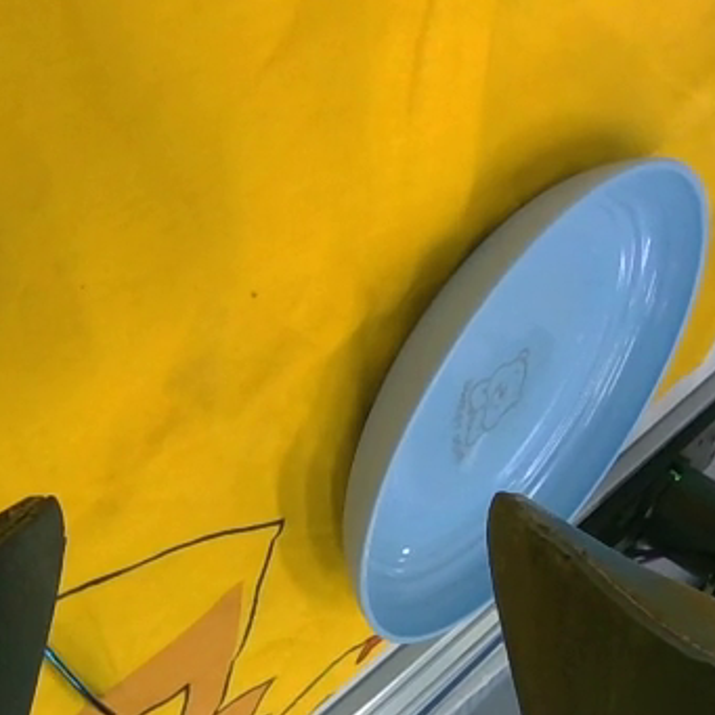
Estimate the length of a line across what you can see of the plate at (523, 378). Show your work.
Actual size ≈ 18.0 cm
Edge pixels: (367, 615), (669, 161)
Apparent size = √((669 - 367)² + (615 - 161)²) = 545 px
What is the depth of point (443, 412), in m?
0.292
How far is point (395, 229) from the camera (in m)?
0.224
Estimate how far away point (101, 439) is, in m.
0.190
